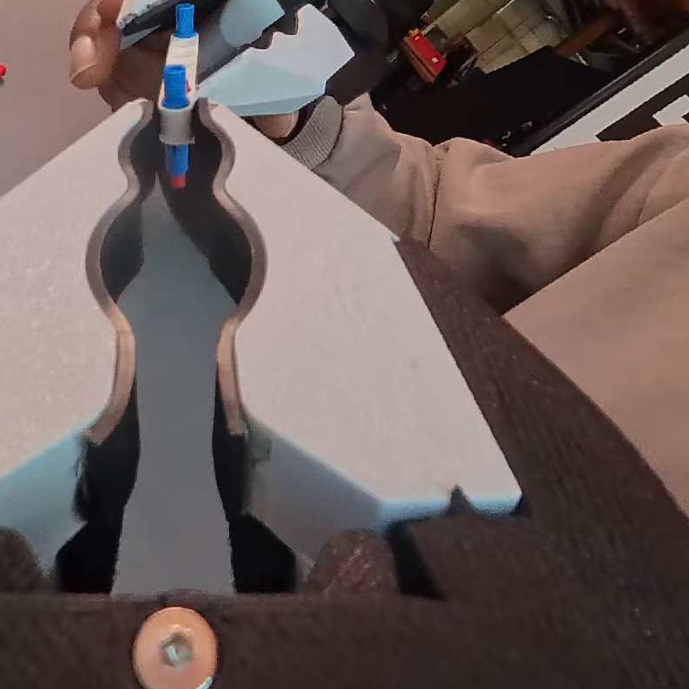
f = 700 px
Between the spot at <569, 118> and the white beam at <177, 127>, the more distant from the lens is the spot at <569, 118>.
Measured point to point, the spot at <247, 400> and the white beam at <177, 127> are 0.07 meters apart.
From the viewpoint of this photo, the spot at <517, 578> is 0.07 meters away.
The spot at <667, 645> is at a depth of 0.07 meters.
Along the camera's viewing axis, the spot at <91, 606> is 0.06 meters out.
